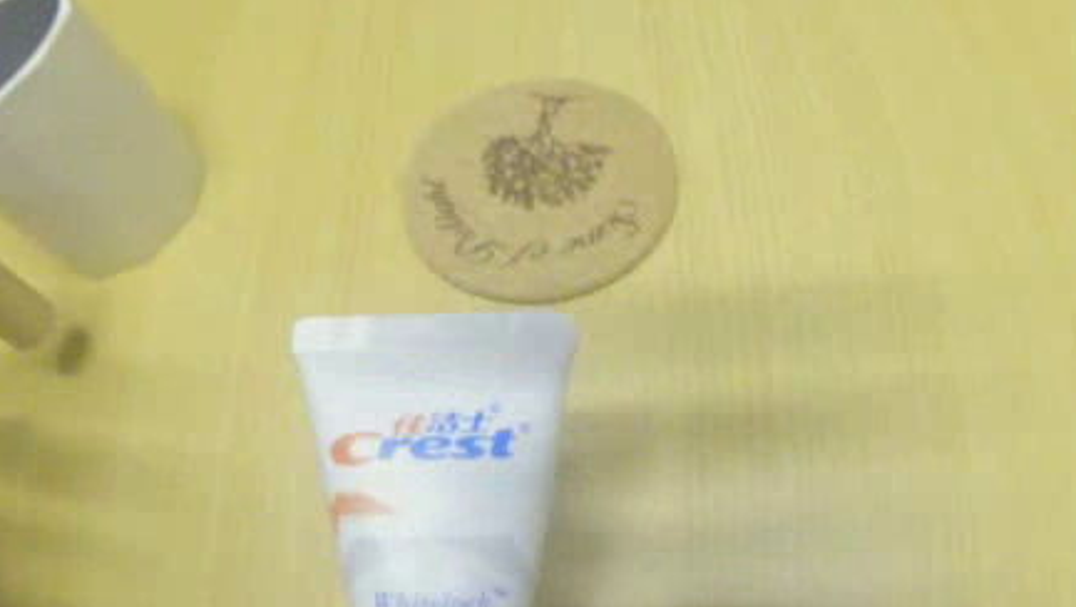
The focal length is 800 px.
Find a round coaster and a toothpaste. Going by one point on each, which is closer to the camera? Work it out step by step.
Round coaster: at (540, 185), depth ≈ 26.2 cm
Toothpaste: at (428, 389), depth ≈ 11.4 cm
Comparison: 11.4 < 26.2
Closer to the camera: toothpaste
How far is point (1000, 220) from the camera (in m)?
0.212
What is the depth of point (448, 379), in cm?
11.4
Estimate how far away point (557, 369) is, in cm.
11.4
